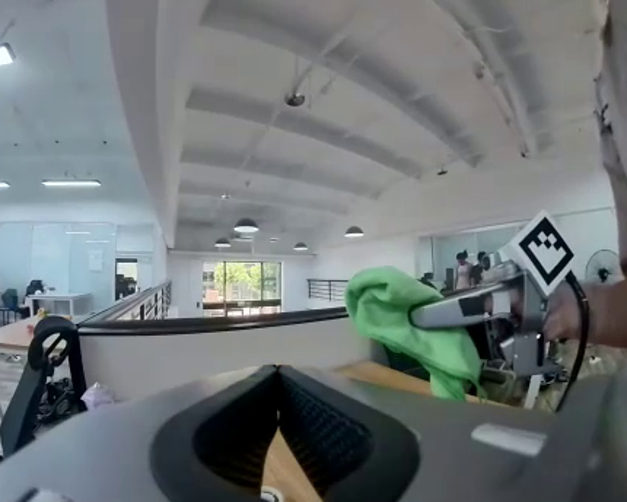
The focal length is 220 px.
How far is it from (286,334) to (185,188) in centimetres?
571.8

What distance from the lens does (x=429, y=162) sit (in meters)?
5.349

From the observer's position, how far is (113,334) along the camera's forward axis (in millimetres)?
510

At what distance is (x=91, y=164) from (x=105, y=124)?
59.27 inches

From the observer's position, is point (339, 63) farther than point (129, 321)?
Yes

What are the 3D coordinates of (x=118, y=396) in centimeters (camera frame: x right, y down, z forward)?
(-64.2, 49.6, 47.7)

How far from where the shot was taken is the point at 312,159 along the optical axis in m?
5.051

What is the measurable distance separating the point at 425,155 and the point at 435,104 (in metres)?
2.022

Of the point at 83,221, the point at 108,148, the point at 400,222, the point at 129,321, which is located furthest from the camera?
the point at 400,222

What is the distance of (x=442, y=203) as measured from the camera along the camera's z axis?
18.565ft

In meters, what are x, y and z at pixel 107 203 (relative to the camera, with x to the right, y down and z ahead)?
(-4.924, -1.242, 3.900)

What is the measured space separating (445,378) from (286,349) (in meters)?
0.745

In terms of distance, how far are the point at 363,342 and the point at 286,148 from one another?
4391 mm

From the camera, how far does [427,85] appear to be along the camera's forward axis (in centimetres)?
273.4

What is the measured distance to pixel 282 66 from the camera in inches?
96.36

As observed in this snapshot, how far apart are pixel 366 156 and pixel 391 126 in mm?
907

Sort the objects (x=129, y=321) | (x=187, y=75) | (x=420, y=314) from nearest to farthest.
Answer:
(x=420, y=314)
(x=129, y=321)
(x=187, y=75)

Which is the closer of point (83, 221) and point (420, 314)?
point (420, 314)

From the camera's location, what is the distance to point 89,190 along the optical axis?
361.9 cm

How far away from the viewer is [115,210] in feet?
13.182

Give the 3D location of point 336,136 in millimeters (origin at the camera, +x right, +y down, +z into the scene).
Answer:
(502, -2323, 4252)

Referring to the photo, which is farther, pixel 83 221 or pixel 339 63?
pixel 83 221

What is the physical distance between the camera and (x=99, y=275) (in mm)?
3629
